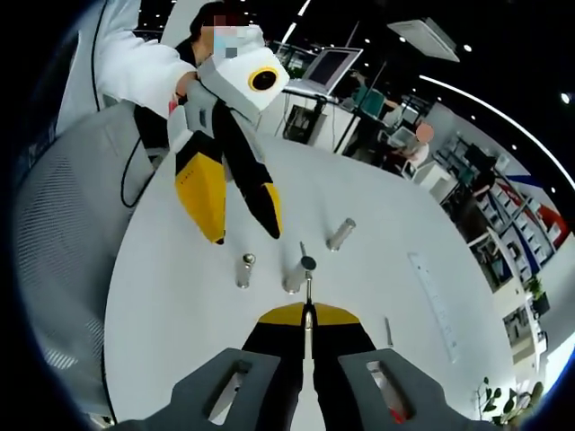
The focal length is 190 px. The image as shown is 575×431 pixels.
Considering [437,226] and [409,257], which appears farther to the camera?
[437,226]

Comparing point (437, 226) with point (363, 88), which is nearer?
point (437, 226)

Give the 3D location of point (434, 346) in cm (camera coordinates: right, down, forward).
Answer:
(26.2, 24.6, 23.6)

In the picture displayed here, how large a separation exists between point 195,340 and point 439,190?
13.776ft

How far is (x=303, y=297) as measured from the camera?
242 millimetres

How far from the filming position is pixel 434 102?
3636mm

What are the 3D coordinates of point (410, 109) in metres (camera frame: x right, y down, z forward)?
(3.206, -3.200, 4.141)

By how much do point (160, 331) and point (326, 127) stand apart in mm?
2189

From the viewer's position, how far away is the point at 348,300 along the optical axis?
262mm

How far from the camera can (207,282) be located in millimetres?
208

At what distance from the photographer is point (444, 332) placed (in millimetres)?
265

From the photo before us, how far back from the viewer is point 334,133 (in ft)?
6.315

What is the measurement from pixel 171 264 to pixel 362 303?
281mm

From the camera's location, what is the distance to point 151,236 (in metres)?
0.210

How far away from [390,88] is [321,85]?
1.473 metres

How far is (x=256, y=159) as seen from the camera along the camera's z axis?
0.154 metres

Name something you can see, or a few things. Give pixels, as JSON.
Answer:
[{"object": "thin cotter pin", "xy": [308, 292]}]

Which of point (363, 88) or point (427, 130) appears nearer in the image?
point (363, 88)
